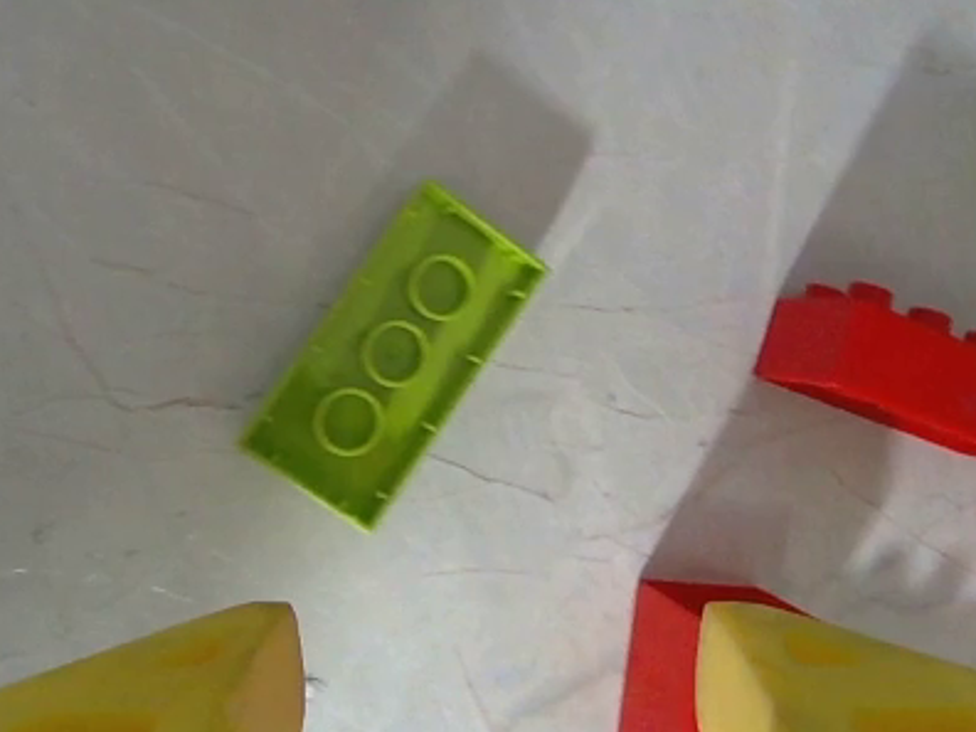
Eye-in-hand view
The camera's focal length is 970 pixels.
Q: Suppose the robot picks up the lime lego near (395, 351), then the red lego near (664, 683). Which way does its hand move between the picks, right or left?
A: right
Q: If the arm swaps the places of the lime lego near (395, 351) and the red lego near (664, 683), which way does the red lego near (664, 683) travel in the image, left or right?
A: left
